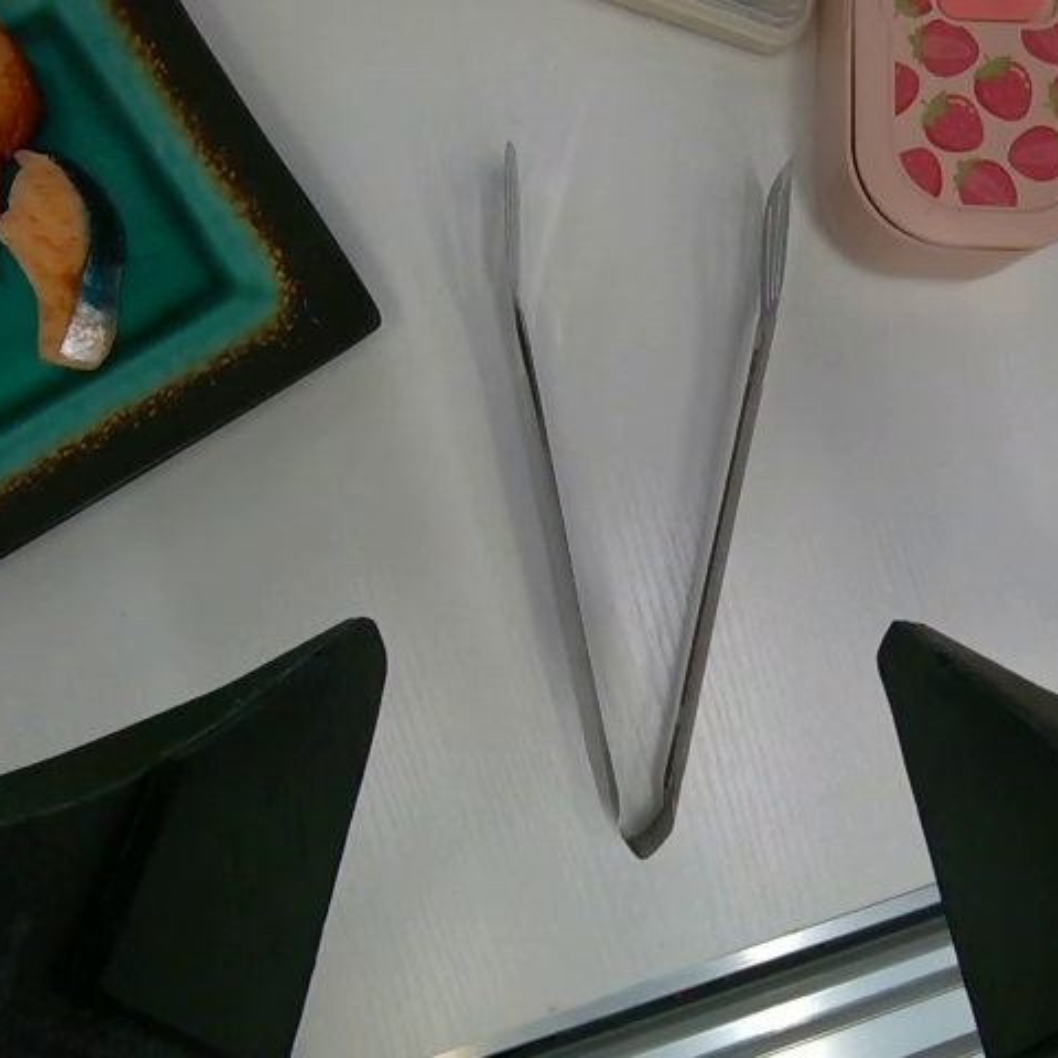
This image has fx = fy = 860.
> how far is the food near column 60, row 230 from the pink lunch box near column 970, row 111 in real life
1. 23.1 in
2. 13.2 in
2
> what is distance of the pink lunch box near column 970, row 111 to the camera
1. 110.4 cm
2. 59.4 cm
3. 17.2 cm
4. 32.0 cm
4
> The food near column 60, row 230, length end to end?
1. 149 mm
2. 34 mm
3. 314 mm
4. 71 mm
4
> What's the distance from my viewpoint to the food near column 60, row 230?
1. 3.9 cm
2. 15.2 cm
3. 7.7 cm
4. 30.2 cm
4
